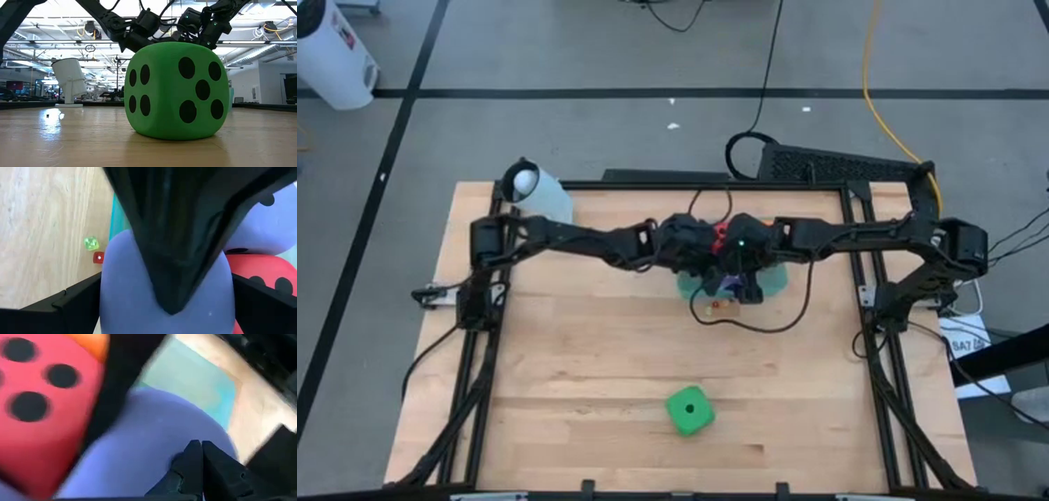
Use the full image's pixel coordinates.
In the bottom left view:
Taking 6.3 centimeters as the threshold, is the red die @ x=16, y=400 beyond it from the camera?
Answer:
yes
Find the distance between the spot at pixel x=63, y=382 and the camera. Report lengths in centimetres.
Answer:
11.5 centimeters
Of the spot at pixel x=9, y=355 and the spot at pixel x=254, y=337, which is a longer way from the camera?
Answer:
the spot at pixel x=9, y=355
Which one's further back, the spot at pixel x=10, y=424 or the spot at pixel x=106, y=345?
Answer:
the spot at pixel x=10, y=424
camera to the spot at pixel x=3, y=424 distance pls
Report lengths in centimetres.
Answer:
9.9 centimeters
